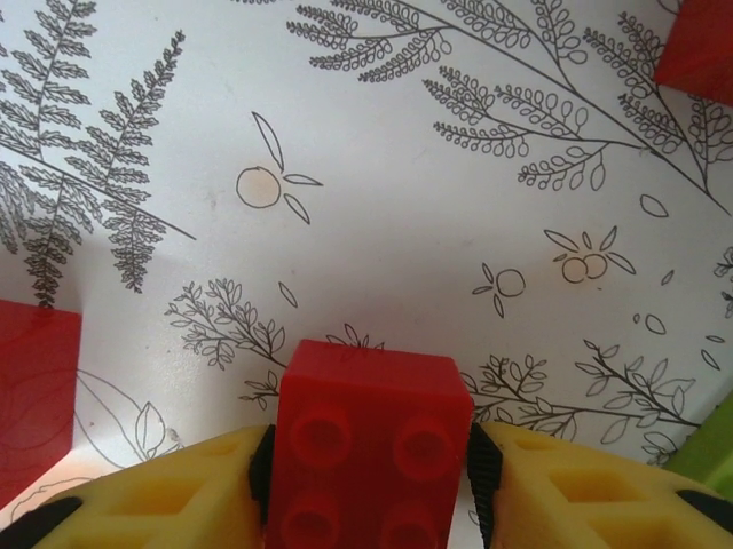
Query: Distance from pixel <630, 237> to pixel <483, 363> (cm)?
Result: 3.8 centimetres
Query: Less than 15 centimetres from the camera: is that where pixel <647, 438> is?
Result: yes
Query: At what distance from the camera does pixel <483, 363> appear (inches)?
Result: 3.6 inches
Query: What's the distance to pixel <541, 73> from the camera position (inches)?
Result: 3.2 inches
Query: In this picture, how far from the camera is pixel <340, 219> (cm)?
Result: 8.6 centimetres
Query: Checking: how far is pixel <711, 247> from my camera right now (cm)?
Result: 8.6 centimetres
